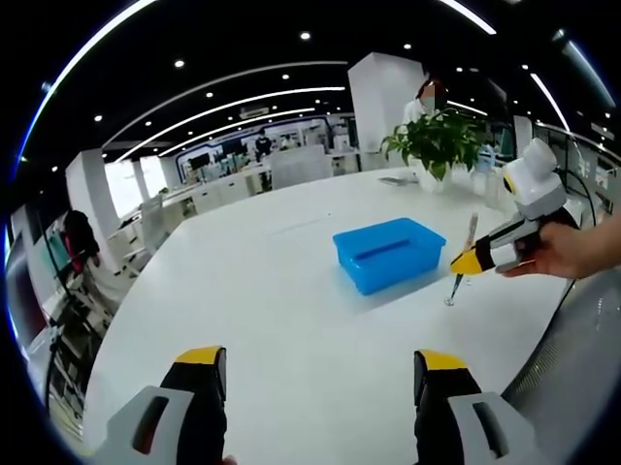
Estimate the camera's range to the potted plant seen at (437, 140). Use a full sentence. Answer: The distance from the camera to the potted plant seen at (437, 140) is 20.2 inches.
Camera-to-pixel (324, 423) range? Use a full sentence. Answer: From the lens, pixel (324, 423) is about 5.9 inches away.
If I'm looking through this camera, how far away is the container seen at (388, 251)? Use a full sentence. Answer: The container seen at (388, 251) has a depth from the camera of 15.2 inches.
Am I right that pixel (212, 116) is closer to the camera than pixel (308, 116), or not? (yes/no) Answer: yes
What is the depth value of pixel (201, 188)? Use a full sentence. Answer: From where the picture was taken, pixel (201, 188) is about 85.7 inches away.
